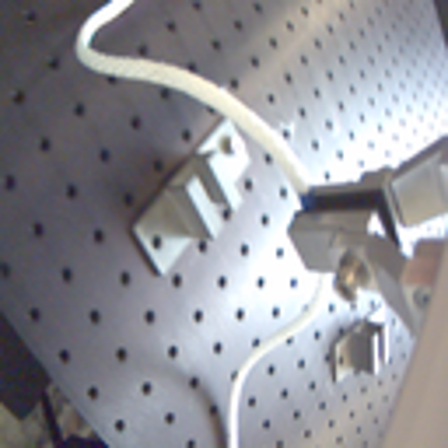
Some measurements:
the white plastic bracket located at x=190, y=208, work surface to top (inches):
1
